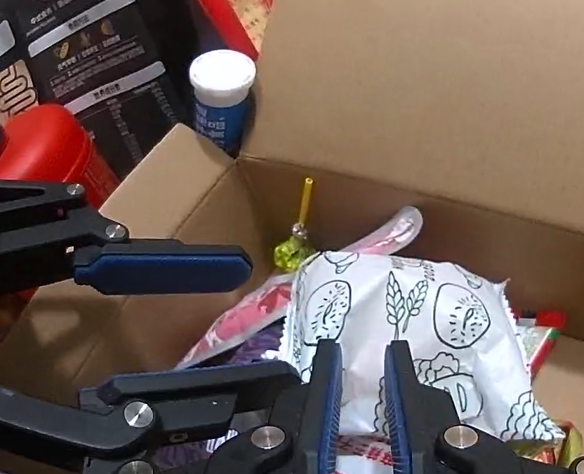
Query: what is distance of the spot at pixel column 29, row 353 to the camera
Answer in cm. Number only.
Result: 16.5
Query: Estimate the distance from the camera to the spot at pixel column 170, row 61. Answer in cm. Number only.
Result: 23.6
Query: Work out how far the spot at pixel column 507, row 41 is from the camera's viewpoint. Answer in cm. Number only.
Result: 14.7
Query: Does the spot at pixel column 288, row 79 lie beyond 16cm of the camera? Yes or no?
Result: yes
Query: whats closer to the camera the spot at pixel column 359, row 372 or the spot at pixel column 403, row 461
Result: spot at pixel column 403, row 461
